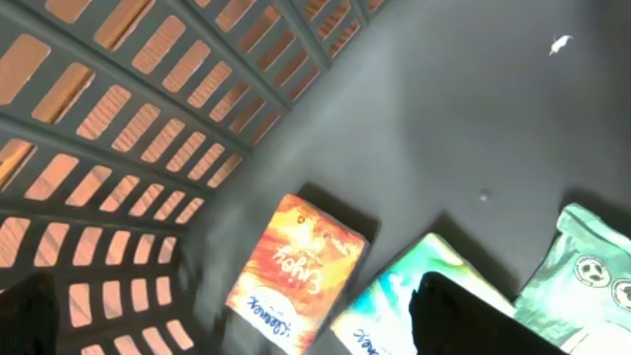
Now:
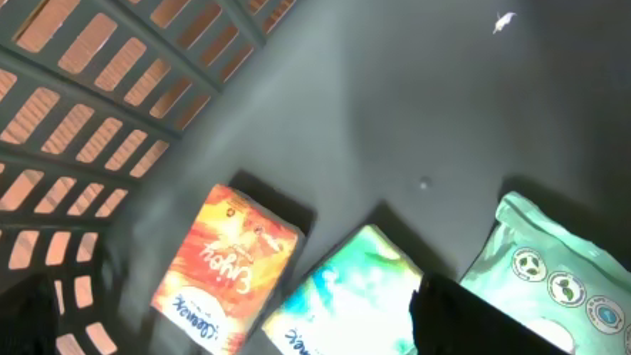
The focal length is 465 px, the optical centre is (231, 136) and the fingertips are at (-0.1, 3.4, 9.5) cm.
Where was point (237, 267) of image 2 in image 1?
[307, 269]
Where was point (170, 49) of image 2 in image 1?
[250, 71]
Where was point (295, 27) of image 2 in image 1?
[357, 52]
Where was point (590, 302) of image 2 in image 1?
out of view
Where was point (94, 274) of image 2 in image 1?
[172, 275]
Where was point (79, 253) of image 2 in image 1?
[160, 254]
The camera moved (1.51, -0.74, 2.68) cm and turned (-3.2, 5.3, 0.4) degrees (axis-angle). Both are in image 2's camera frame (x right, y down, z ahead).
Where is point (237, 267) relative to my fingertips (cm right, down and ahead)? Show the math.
Match in image 1: (307, 269)
Lens distortion: small
Corrected for the turn = (307, 269) rotated by (3.2, -5.3, -0.4) degrees = (263, 240)
Disparity in y = 240 - 267 = -27 px
Pixels from centre = 240 - 136 = 104 px
Depth = (focal length · move down - pixels from centre · move ahead) / disparity = (465 · (-0.74) - 104 · 2.68) / (-27) = (-344.1 - 278.72) / (-27) = -622.82 / (-27) = 23.1 cm
Right of the camera = (x - centre x) · depth / focal length = (237 - 231) · 23.1 / 465 = 0.3 cm
Down from the camera = (y - centre y) · depth / focal length = (267 - 136) · 23.1 / 465 = 6.5 cm
From the fingertips = (right, down, depth) - fingertips = (0.3, 6.5, 23.1) - (-0.1, 3.4, 9.5) = (0.4, 3.1, 13.6) cm
Between the fingers? no
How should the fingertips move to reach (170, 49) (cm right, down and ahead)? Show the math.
Match in image 1: (250, 71)
Lens distortion: small
Corrected for the turn = (250, 71) rotated by (3.2, -5.3, -0.4) degrees = (206, 44)
Disparity in x = 206 - 170 = 36 px
Pixels from centre = 206 - 231 = -25 px
Depth = (focal length · move right - pixels from centre · move ahead) / disparity = (465 · 1.51 - (-25) · 2.68) / 36 = (702.15 - (-67)) / 36 = 769.15 / 36 = 21.4 cm
Right of the camera = (x - centre x) · depth / focal length = (170 - 231) · 21.4 / 465 = -2.8 cm
Down from the camera = (y - centre y) · depth / focal length = (49 - 136) · 21.4 / 465 = -4.0 cm
From the fingertips = (right, down, depth) - fingertips = (-2.8, -4.0, 21.4) - (-0.1, 3.4, 9.5) = (-2.7, -7.4, 11.9) cm
Between the fingers? no
